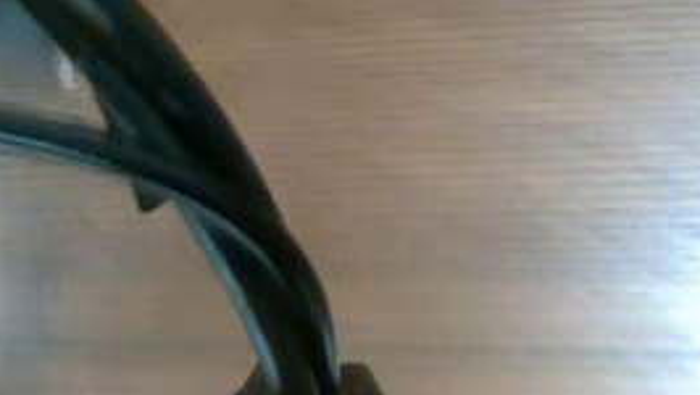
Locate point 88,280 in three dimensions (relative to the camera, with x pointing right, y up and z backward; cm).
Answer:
(-5.2, -1.6, -17.2)

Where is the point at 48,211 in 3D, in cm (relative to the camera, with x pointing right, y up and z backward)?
(-5.8, -0.3, -16.5)

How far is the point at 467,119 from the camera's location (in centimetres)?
15.2

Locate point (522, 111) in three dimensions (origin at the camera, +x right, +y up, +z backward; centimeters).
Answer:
(3.0, 1.5, -15.1)

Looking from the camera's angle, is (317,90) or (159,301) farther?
(159,301)

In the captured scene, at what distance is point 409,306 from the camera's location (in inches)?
6.75

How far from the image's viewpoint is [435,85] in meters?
0.149

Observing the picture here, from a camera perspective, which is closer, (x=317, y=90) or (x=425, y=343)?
(x=317, y=90)

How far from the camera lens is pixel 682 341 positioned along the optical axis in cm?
17.2

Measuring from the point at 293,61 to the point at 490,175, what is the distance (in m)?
0.041

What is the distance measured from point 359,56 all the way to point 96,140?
0.167ft

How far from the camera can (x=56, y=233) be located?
6.57 inches

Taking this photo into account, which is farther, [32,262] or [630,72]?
[32,262]

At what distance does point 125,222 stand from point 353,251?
4.4cm

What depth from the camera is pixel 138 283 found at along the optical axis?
0.563 feet

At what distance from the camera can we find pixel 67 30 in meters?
0.145

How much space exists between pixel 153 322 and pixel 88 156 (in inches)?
1.52

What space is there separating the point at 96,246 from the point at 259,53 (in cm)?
5.2

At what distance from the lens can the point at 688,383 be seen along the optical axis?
0.177m

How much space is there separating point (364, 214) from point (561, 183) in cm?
3.7

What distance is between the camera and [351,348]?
0.578ft
